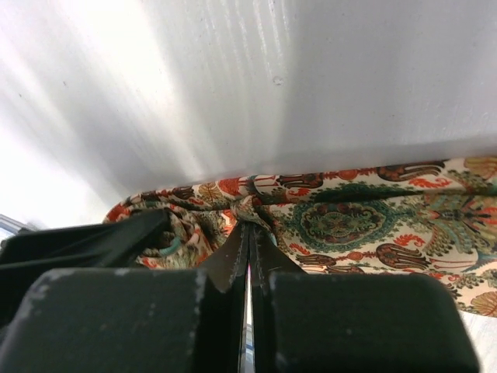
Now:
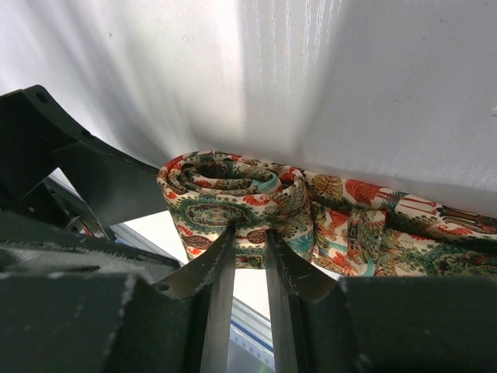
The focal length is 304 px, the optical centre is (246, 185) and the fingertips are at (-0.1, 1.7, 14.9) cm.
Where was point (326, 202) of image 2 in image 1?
[219, 205]
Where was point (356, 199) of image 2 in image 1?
[231, 194]
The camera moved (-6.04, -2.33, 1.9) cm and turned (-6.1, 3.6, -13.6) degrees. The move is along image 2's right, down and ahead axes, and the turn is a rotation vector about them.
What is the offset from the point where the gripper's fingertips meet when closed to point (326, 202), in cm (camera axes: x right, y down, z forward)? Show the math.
Same point in image 1: (219, 205)
Lens distortion: small
Without the rotation = (219, 205) rotated by (6.1, -3.6, 13.6) degrees = (200, 164)
Shift in x = 200 - 326 = -126 px
Pixels from centre = 200 - 246 = -46 px
Depth = (focal length × move right - pixels from centre × move ahead) / shift = (304 × (-6.04) - (-46) × 1.9) / (-126) = (-1836.16 - (-87.4)) / (-126) = -1748.76 / (-126) = 13.9 cm
Right of the camera = (x - centre x) × depth / focal length = (326 - 246) × 13.9 / 304 = 3.7 cm
Down from the camera = (y - centre y) × depth / focal length = (202 - 185) × 13.9 / 304 = 0.8 cm
From the fingertips = (right, down, depth) - fingertips = (3.7, 0.8, 13.9) - (-0.1, 1.7, 14.9) = (3.8, -0.9, -1.0) cm
Would closing now pinch that exact spot? maybe
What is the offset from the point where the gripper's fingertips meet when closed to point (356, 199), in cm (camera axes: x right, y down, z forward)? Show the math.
Same point in image 1: (231, 194)
Lens distortion: small
Without the rotation = (231, 194) rotated by (6.1, -3.6, 13.6) degrees = (214, 156)
Shift in x = 214 - 356 = -142 px
Pixels from centre = 214 - 246 = -32 px
Depth = (focal length × move right - pixels from centre × move ahead) / shift = (304 × (-6.04) - (-32) × 1.9) / (-142) = (-1836.16 - (-60.8)) / (-142) = -1775.36 / (-142) = 12.5 cm
Right of the camera = (x - centre x) × depth / focal length = (356 - 246) × 12.5 / 304 = 4.5 cm
Down from the camera = (y - centre y) × depth / focal length = (199 - 185) × 12.5 / 304 = 0.6 cm
From the fingertips = (right, down, depth) - fingertips = (4.5, 0.6, 12.5) - (-0.1, 1.7, 14.9) = (4.6, -1.1, -2.4) cm
Would closing now pinch that exact spot? no
